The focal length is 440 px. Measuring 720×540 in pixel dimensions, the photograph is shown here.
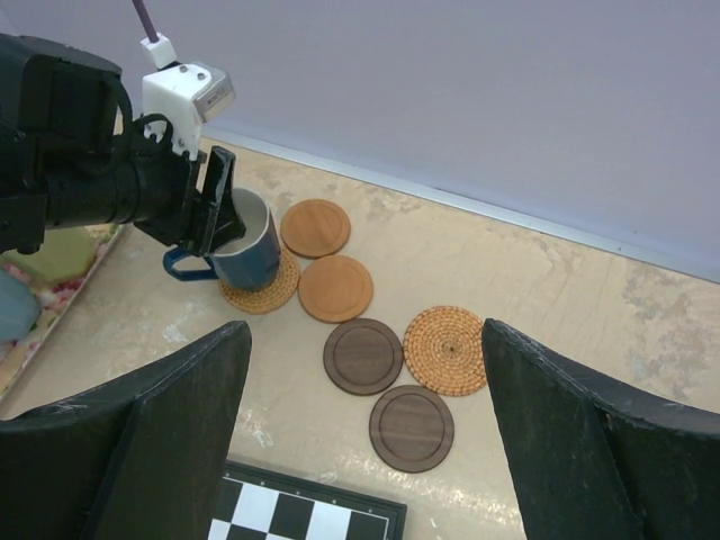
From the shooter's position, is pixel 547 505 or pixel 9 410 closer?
pixel 547 505

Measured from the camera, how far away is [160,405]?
0.086 metres

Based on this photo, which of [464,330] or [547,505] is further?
[464,330]

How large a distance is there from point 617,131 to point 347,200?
0.331 meters

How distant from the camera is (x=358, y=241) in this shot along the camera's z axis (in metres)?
0.577

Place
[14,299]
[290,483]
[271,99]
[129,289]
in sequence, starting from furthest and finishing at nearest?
[271,99], [129,289], [14,299], [290,483]

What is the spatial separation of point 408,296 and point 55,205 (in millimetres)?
370

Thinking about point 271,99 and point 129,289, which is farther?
point 271,99

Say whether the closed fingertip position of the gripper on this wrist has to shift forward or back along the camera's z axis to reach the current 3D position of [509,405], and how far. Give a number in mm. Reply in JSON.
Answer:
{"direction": "back", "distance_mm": 29}

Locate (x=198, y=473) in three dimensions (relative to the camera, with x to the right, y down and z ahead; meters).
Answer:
(-0.041, 0.047, 0.104)

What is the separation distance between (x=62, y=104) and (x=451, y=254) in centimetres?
43.4

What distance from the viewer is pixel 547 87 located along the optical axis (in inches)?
18.10

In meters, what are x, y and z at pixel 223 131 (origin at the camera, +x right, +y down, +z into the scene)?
(-0.221, -0.221, 0.668)

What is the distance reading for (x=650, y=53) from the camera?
1.310ft

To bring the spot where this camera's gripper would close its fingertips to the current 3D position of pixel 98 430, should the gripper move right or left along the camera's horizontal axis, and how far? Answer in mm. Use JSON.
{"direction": "left", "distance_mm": 40}

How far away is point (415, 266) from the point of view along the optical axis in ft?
1.853

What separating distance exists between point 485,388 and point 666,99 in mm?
348

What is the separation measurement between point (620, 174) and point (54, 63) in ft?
1.812

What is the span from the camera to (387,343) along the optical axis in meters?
0.510

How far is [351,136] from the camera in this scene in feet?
2.007

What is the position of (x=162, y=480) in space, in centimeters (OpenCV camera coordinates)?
(-4.1, 4.0, 8.6)

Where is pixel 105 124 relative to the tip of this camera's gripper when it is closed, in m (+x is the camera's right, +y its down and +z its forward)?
(-0.170, -0.117, 0.135)

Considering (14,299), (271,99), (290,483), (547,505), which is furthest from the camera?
(271,99)

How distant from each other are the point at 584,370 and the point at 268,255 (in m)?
0.407

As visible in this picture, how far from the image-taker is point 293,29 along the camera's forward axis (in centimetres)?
49.7

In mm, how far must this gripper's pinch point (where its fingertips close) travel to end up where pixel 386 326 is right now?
373

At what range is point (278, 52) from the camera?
0.530 metres
